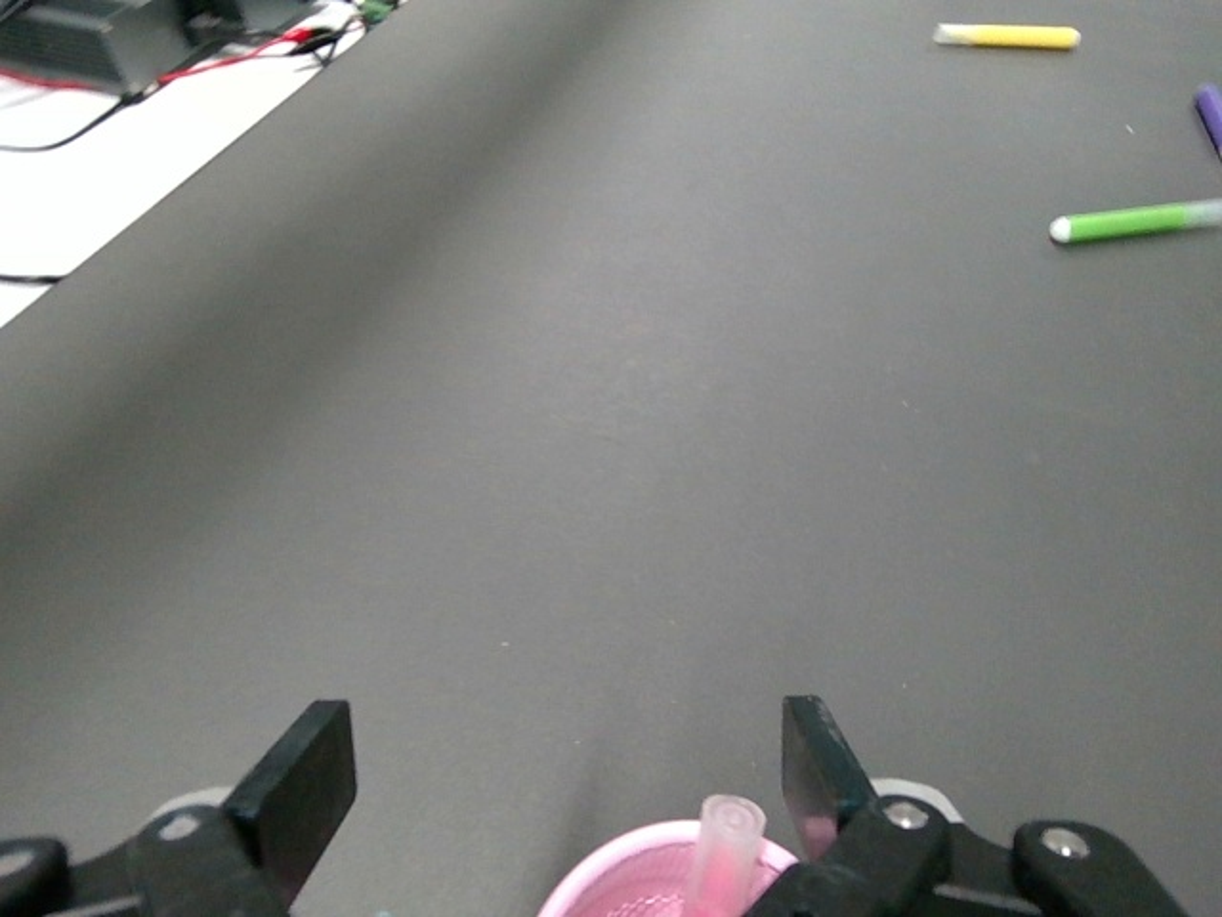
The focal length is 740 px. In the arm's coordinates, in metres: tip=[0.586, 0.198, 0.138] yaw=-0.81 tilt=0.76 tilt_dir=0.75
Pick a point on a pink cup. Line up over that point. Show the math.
Pink cup: pixel (634, 877)
Spot straight below the gripper: (590, 865)
Error right in the picture: about 0.016 m
Error up in the picture: about -0.008 m
Picture right, in the arm's axes = (cos(yaw), sin(yaw)) = (cos(-0.81), sin(-0.81)) = (0.689, -0.724)
Picture up, in the arm's axes = (-sin(yaw), cos(yaw)) = (0.724, 0.689)
Move = error right * picture right + error up * picture up = 0.016 * (0.689, -0.724) + (-0.008) * (0.724, 0.689) = (0.005, -0.017) m
Goal = tip + move = (0.586, 0.198) + (0.005, -0.017) = (0.591, 0.181) m
Length of the move = sqrt(0.005^2 + (-0.017)^2) = 0.018 m
Lined up already (within 0.02 m)? 0.018 < 0.02, so yes
